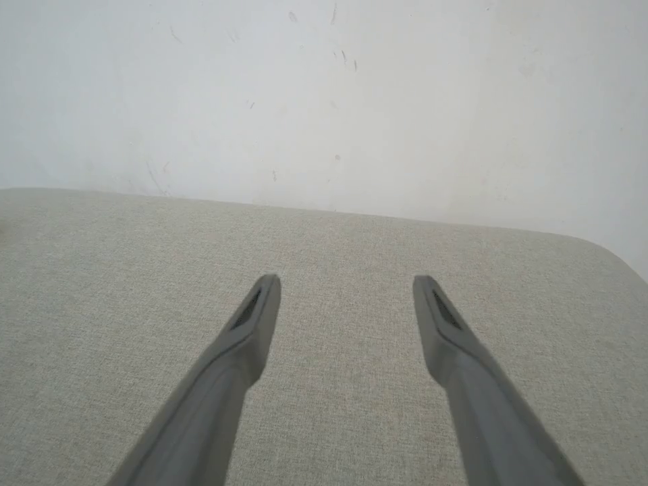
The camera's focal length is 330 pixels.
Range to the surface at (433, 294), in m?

Depth: 0.094 m.

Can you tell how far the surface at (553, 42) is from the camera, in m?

Estimated at 0.453 m.

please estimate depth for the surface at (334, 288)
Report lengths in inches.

Maybe 13.3 in.

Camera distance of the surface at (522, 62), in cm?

It's about 47.4 cm away.

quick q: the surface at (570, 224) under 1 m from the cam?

Yes

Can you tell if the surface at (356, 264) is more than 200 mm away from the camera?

Yes

